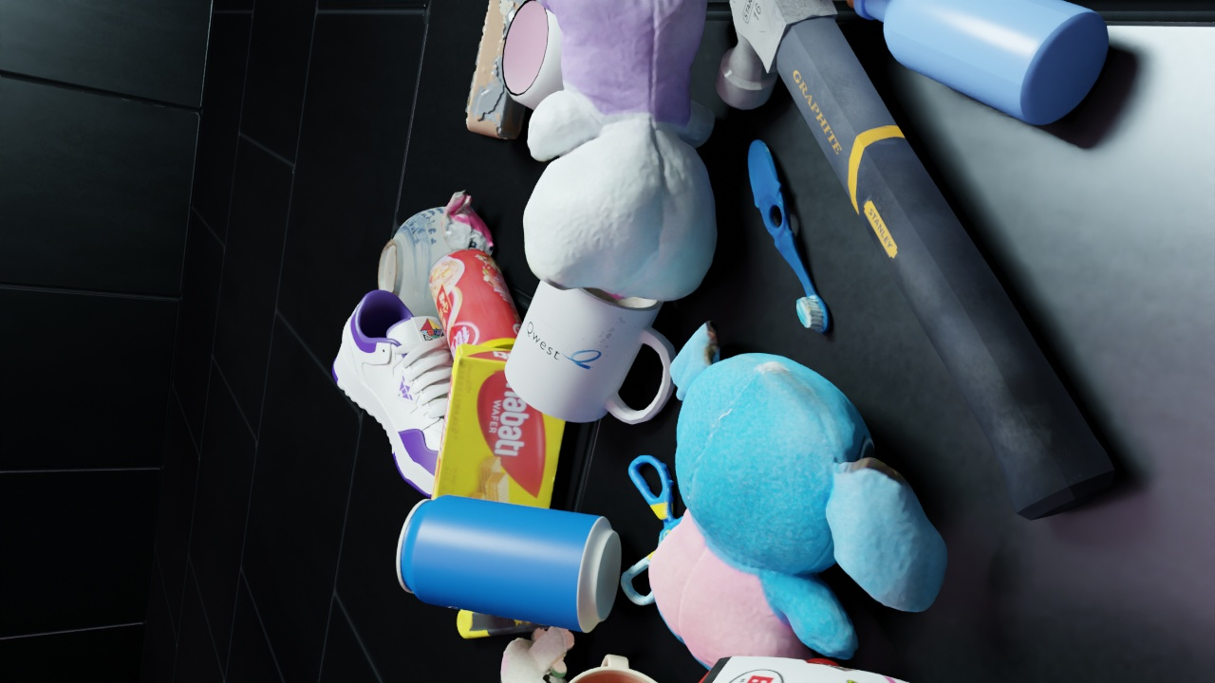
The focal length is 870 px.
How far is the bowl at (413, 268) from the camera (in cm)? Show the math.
Edge pixels: (439, 206), (414, 315)
Actual size ≈ 11.8 cm
Size in the image = √((439 − 414)² + (315 − 206)²) = 112 px
Depth = focal length × actual size / size in the image = 870 × 11.8 / 112 = 91.7 cm
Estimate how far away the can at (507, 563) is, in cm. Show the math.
Edge pixels: (399, 536), (619, 576)
Actual size ≈ 15.9 cm
Size in the image = √((619 − 399)² + (576 − 536)²) = 224 px
Depth = focal length × actual size / size in the image = 870 × 15.9 / 224 = 61.8 cm
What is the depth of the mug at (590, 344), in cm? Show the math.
Edge pixels: (510, 353), (675, 353)
Actual size ≈ 11.6 cm
Size in the image = 675 − 510 = 165 px
Depth = focal length × actual size / size in the image = 870 × 11.6 / 165 = 61.2 cm
